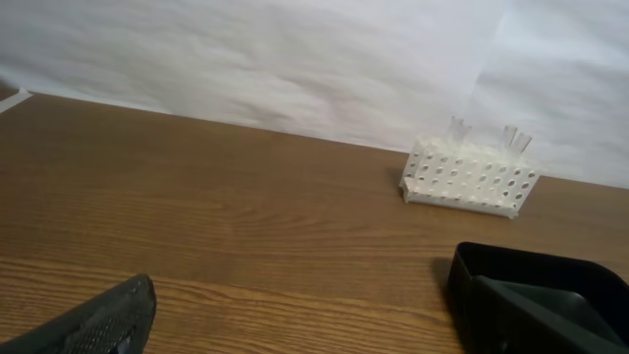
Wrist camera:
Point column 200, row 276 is 0.000 meters above the table.
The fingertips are 0.174 meters off the table.
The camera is 0.253 meters above the table.
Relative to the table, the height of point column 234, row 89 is 0.070 meters.
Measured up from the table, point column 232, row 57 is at 0.127 meters.
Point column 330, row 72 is 0.130 meters above the table.
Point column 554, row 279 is 0.021 meters above the table.
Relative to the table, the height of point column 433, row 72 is 0.160 meters.
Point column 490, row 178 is 0.060 meters above the table.
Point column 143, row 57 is 0.100 meters above the table.
